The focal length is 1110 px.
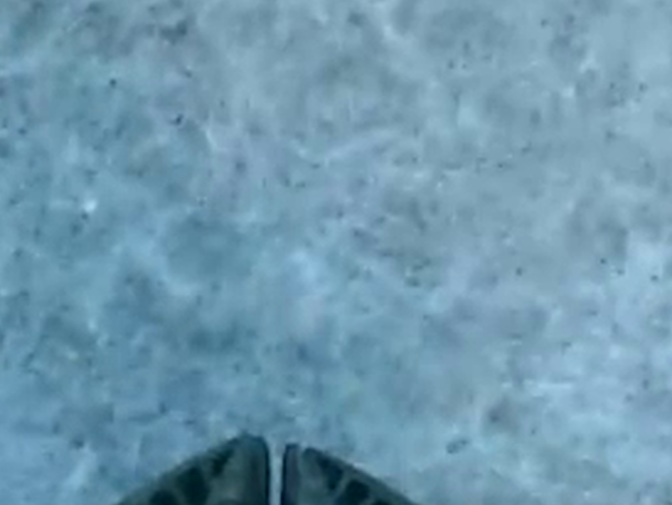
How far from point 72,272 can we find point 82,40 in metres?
0.033

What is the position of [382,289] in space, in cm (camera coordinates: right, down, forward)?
(0.6, 0.5, 14.4)

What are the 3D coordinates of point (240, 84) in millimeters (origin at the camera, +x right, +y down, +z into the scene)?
(-13, -23, 153)

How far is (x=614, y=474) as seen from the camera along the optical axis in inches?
5.28

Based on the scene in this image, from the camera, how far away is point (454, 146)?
0.485 feet

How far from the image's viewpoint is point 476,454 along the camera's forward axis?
5.37 inches

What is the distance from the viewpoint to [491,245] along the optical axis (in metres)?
0.144

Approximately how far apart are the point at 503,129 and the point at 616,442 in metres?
0.043

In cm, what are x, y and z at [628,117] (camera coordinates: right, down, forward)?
(3.9, -1.8, 14.6)

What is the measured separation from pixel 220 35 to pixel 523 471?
0.236 feet

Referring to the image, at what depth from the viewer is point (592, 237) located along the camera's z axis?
14.3 cm

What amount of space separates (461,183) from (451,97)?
1.2cm

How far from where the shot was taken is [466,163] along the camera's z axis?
147 millimetres

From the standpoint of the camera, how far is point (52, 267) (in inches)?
5.92

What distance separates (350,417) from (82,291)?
0.040 m

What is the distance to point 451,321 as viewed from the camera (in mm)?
141

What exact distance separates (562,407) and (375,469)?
0.024m

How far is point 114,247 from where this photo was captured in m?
0.150
